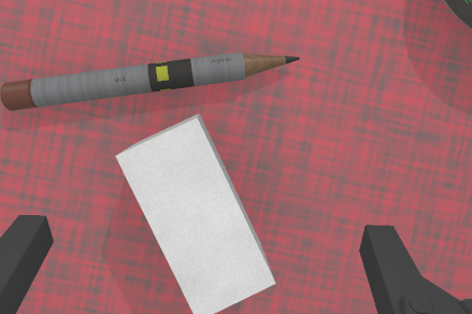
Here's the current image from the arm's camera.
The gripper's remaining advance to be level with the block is 14 millimeters.
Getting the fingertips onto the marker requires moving 32 millimeters left, 21 millimeters up and 61 millimeters forward.
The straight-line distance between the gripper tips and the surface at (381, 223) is 100 millimeters.
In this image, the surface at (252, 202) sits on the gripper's right.
